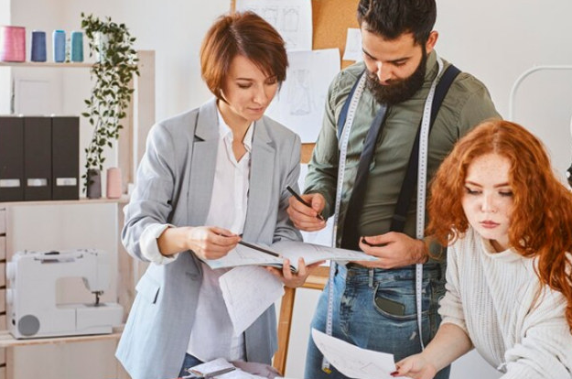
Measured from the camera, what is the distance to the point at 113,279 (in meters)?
4.39

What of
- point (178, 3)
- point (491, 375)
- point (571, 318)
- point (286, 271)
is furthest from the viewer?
point (178, 3)

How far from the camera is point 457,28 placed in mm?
3432

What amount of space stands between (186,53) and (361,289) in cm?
188

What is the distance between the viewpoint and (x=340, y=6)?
3.62 metres

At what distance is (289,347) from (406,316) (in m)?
1.49

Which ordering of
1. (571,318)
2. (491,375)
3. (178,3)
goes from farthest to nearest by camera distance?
(178,3), (491,375), (571,318)

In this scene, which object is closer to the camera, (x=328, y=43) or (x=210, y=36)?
(x=210, y=36)

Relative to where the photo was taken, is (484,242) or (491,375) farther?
(491,375)

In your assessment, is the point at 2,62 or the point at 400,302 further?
the point at 2,62

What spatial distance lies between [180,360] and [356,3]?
170 centimetres

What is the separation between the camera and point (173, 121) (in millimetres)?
2385

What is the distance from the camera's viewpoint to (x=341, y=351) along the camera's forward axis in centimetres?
207

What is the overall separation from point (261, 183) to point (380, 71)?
392 millimetres

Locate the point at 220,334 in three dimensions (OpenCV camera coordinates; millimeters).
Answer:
(-155, 342, 2399)

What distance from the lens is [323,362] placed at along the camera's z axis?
2533 mm

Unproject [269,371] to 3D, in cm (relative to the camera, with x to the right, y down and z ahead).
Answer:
(-4, 41, 228)

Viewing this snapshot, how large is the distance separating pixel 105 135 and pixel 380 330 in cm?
172

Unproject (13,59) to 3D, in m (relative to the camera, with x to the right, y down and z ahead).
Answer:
(-0.98, -0.47, 3.70)

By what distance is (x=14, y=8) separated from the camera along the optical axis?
4.12m

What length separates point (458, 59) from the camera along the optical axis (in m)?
3.43

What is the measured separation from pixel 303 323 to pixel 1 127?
1.32 metres

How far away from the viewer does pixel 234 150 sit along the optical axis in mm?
2434
